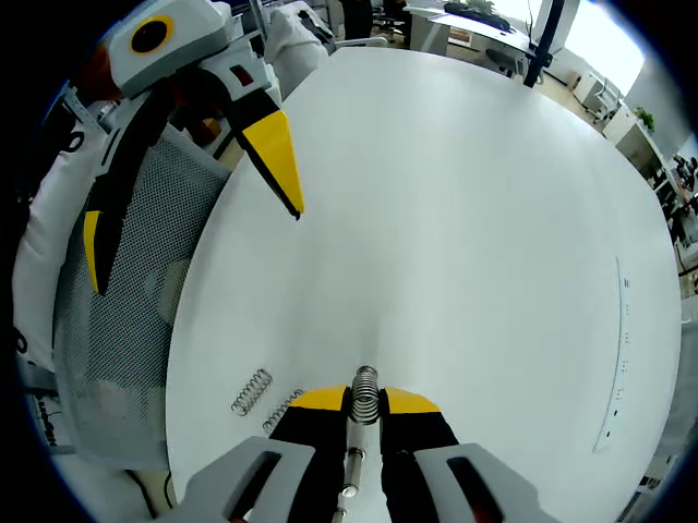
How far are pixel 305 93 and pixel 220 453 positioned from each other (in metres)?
0.51

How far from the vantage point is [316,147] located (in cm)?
24.2

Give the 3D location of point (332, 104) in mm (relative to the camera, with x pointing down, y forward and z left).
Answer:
(-257, 267, 40)

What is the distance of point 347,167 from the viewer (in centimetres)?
23.1

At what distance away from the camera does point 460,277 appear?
194 mm

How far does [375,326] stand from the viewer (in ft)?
0.62

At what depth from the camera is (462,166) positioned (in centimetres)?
22.5

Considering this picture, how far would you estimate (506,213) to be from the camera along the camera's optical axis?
208 mm

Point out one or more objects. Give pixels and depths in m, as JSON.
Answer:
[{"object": "spring", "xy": [365, 396], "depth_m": 0.100}]

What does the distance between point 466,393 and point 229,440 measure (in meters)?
0.23

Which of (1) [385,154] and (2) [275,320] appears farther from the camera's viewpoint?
(1) [385,154]

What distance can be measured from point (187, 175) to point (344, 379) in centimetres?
28.9

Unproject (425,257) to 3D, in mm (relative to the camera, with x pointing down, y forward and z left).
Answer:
(-19, 200, -60)

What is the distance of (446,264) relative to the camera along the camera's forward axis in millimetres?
198

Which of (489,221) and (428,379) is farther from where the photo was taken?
(489,221)

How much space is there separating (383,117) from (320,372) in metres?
0.31

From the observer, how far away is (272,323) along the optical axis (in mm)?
194
